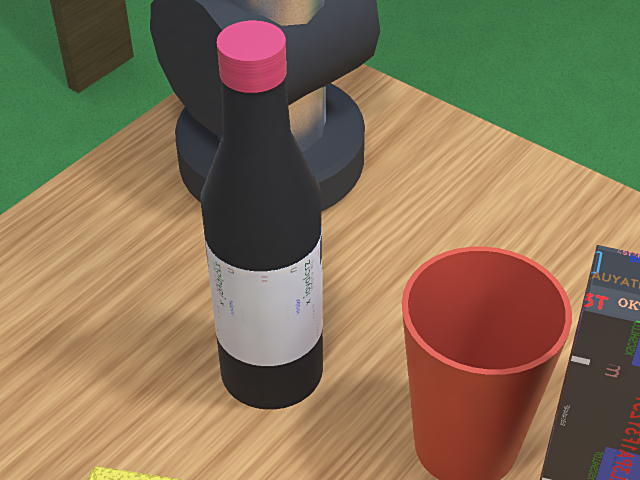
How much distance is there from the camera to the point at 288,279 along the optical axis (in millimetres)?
555

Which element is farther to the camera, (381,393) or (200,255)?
(200,255)

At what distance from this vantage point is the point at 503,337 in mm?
587

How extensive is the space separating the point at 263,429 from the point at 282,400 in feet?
0.063

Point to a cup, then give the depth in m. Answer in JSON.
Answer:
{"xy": [482, 331], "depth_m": 0.590}

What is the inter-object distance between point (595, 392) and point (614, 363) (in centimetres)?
2.1

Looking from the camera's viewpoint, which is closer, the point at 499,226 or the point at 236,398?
the point at 236,398

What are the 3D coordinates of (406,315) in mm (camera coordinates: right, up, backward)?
(41, -36, -526)

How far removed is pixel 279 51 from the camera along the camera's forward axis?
1.570 ft

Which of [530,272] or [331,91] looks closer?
[530,272]

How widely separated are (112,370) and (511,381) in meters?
0.252

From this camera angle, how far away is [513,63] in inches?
94.51

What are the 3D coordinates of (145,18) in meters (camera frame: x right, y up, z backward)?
(-0.398, 0.505, -2.531)

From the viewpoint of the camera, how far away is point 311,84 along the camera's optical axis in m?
0.683

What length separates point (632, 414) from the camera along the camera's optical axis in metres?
0.466

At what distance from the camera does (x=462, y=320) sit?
23.05 inches

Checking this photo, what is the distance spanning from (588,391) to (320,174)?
0.294 metres

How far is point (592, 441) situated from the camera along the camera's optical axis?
487mm
